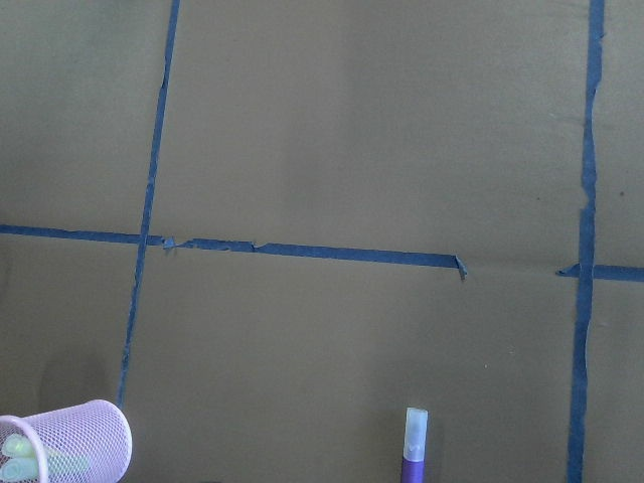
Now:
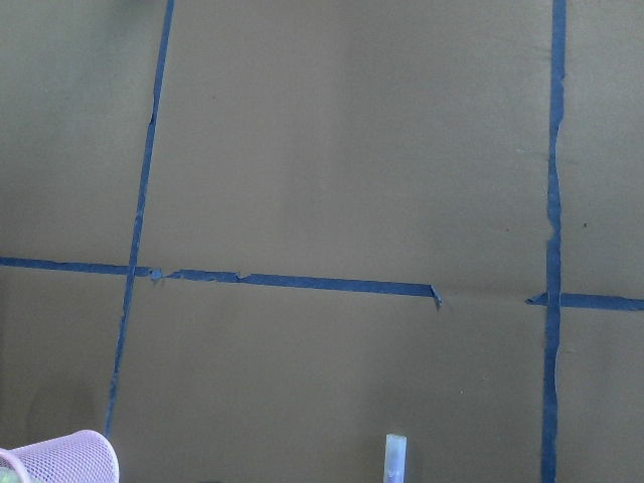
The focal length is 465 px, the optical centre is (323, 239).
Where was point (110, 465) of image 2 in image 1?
[123, 435]
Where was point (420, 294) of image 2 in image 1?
[443, 265]
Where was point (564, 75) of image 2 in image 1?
[602, 35]
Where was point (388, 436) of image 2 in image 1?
[409, 409]
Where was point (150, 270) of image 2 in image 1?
[162, 239]
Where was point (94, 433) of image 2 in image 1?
[106, 402]
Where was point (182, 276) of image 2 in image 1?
[196, 245]
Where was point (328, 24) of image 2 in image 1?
out of view
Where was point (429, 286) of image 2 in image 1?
[453, 256]
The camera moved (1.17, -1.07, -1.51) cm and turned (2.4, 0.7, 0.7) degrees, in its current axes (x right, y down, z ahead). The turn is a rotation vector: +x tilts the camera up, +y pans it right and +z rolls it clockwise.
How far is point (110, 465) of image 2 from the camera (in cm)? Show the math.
Same point in image 1: (123, 435)
Lens distortion: small
Without the rotation = (123, 435) rotated by (-2.4, -0.7, -0.7) degrees = (115, 462)
Parallax in x = 115 − 110 = 5 px, too small to triangulate
Estimated depth ≈ 44.1 cm
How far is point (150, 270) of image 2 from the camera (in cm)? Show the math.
Same point in image 1: (162, 239)
Lens distortion: small
Without the rotation = (162, 239) rotated by (-2.4, -0.7, -0.7) degrees = (156, 261)
Parallax in y = 261 − 270 = -9 px, too small to triangulate
Estimated depth ≈ 47.6 cm
